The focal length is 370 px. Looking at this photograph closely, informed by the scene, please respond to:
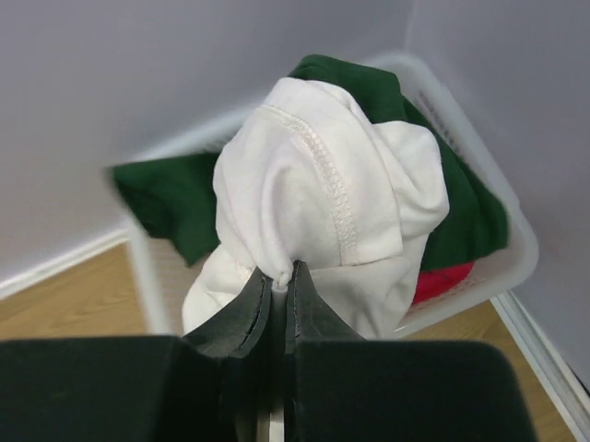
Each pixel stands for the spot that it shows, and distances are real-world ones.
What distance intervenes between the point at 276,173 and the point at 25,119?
0.824 feet

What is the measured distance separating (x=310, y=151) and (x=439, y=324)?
0.32 m

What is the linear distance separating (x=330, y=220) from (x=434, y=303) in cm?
20.4

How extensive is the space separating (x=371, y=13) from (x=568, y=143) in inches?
7.76

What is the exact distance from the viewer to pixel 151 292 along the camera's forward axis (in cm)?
34.1

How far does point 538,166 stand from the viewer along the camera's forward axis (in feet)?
0.89

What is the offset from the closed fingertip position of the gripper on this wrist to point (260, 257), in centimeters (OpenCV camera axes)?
(-0.7, -0.7, -2.2)

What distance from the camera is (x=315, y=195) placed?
0.476 feet

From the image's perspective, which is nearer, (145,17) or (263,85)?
(145,17)

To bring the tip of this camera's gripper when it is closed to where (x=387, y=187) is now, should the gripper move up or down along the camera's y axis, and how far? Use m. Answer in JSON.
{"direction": "up", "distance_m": 0.035}

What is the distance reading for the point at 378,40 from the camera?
36.3 cm

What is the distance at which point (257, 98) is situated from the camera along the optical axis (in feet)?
1.23

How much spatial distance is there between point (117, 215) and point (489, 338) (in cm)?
45.7

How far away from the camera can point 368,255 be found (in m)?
0.15

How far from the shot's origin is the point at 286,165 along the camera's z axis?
14.2 centimetres

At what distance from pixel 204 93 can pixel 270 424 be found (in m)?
0.31

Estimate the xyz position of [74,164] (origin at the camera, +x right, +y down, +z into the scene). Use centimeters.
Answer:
(-21.4, -5.7, 34.6)

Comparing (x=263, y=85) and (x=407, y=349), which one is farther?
(x=263, y=85)

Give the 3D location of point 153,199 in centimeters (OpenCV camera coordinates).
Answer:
(-13.8, -2.3, 35.1)

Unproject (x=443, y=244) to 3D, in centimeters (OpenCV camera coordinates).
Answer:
(11.6, 1.6, 28.6)

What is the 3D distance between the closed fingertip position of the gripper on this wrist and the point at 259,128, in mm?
61

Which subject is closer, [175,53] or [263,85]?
[175,53]

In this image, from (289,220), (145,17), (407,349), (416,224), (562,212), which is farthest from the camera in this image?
(562,212)

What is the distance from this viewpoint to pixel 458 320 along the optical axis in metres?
0.39

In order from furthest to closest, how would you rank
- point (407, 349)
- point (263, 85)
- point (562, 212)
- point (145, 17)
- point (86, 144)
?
point (263, 85) → point (86, 144) → point (562, 212) → point (145, 17) → point (407, 349)

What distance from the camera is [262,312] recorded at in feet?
0.30

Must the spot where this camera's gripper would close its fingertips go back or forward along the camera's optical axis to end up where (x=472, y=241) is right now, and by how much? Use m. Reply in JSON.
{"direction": "forward", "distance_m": 0.149}
